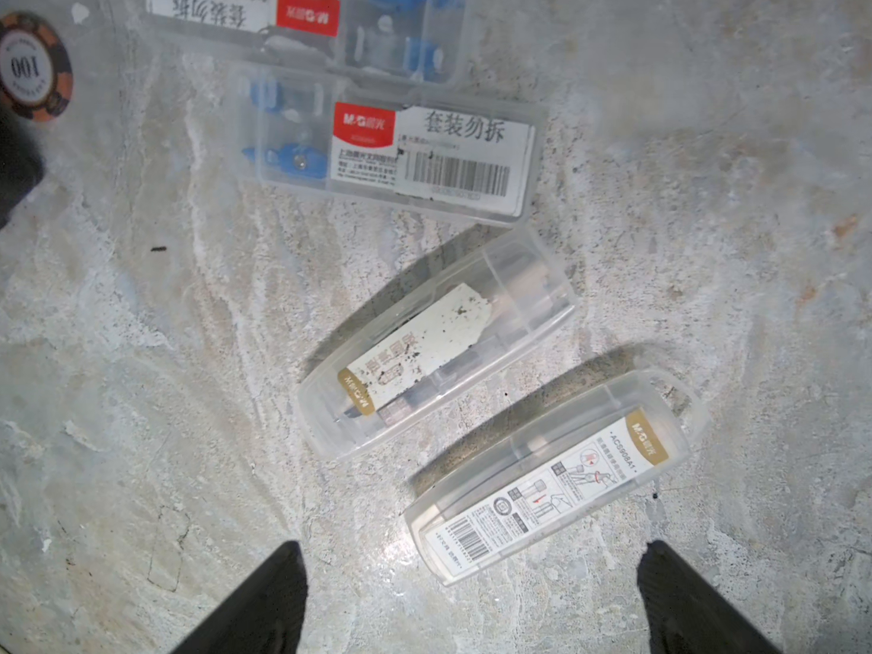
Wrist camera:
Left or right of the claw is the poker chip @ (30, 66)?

left

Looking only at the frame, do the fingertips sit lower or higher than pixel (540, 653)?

higher

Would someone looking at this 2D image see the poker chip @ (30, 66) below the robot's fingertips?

no

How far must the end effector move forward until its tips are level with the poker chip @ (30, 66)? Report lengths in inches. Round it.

6 in

